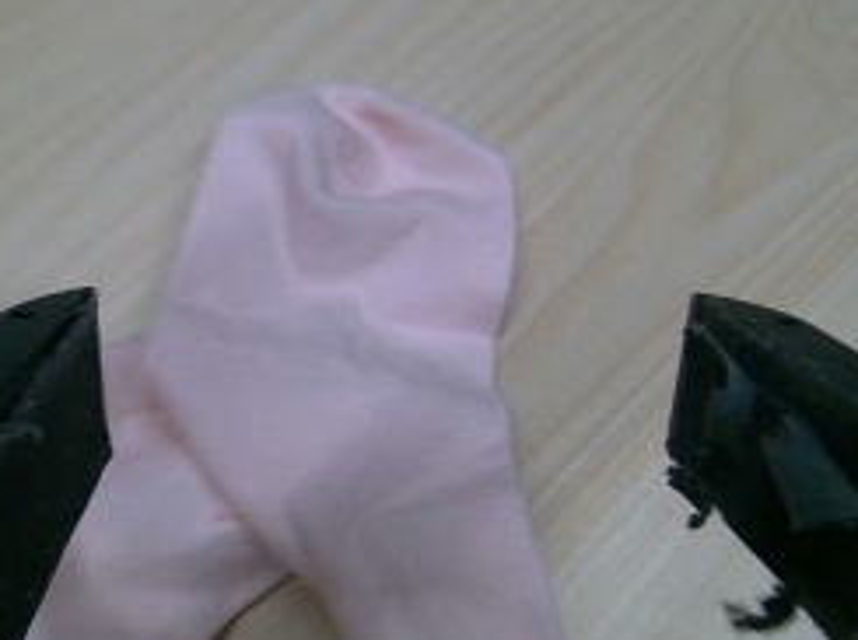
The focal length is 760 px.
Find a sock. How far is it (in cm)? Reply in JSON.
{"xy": [323, 330], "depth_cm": 19.1}
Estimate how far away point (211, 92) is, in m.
0.221
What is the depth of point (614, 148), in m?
0.217
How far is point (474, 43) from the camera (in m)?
0.232
